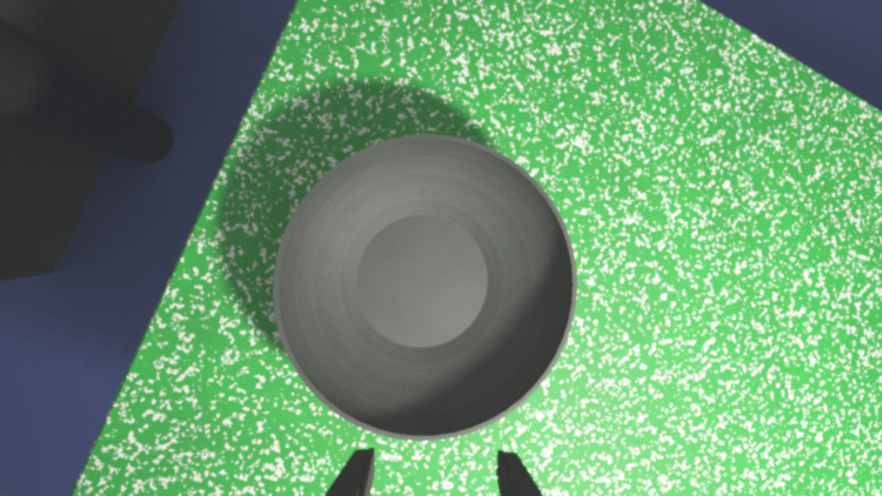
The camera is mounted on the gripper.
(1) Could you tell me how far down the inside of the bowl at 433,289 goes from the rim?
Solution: 47 mm
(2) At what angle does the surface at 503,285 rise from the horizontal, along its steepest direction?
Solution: 28°
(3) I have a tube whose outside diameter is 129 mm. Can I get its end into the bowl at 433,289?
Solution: Yes
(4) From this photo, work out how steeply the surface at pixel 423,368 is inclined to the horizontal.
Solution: 30°
